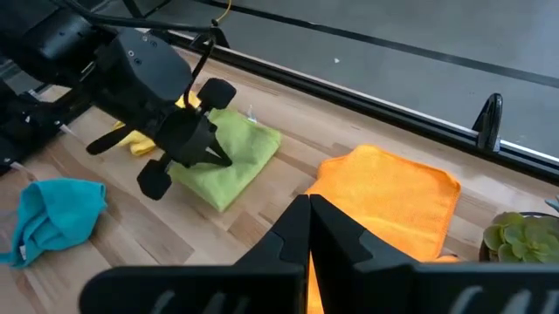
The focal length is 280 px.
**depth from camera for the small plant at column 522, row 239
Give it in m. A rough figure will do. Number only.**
0.25

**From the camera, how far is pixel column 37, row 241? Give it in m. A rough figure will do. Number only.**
0.40

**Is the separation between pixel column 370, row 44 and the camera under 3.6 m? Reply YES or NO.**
YES

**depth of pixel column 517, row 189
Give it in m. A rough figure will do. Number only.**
0.35

